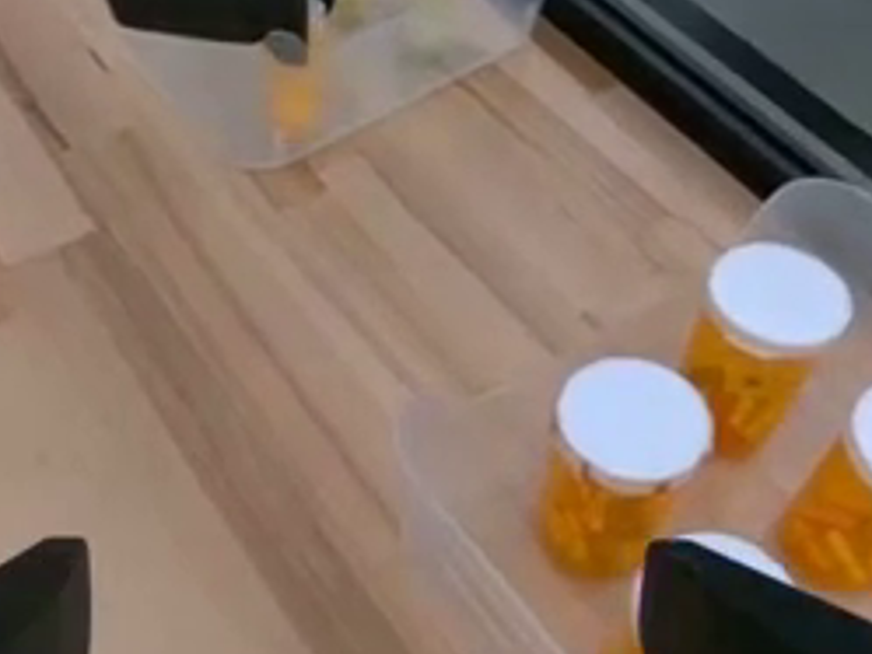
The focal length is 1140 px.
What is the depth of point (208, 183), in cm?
50.1
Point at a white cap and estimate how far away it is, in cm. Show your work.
Position in the image: (635, 421)
Edges: (579, 368), (686, 475)
Size in pixels = √((686 − 579)² + (475 − 368)²) = 151 px
True size ≈ 4.5 cm
Depth = focal length × true size / size in pixels = 1140 × 4.5 / 151 = 34.0 cm
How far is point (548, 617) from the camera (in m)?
0.381
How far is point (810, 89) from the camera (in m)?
1.856
